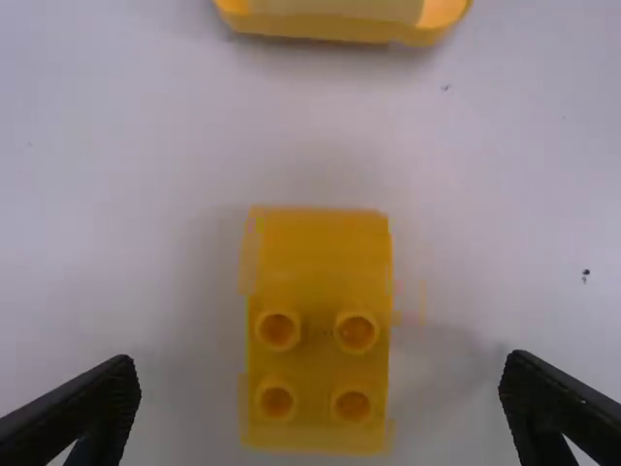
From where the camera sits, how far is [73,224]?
0.100 meters

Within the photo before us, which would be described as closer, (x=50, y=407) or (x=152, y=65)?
(x=50, y=407)

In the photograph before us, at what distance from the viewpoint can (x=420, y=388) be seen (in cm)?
10.4

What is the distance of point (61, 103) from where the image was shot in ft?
0.317

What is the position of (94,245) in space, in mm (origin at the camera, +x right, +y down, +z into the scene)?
(-60, 2, 101)

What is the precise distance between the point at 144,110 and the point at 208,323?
0.191ft

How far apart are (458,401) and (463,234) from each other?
0.046 meters

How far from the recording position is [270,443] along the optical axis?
0.307ft

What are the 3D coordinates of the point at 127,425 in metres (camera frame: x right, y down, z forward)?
(-0.046, 0.045, 0.090)

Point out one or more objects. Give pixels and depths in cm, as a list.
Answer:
- yellow brick (319,261): 8.1 cm

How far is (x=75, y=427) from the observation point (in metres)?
0.071

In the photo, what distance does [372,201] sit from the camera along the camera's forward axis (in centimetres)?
9.8

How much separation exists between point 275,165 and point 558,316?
0.280 ft

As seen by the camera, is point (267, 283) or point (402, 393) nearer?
point (267, 283)

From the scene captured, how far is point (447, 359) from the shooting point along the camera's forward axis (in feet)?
0.337

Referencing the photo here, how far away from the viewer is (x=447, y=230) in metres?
0.098

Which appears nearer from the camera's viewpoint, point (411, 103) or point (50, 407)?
point (50, 407)

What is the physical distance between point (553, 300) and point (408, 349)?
4.1 cm
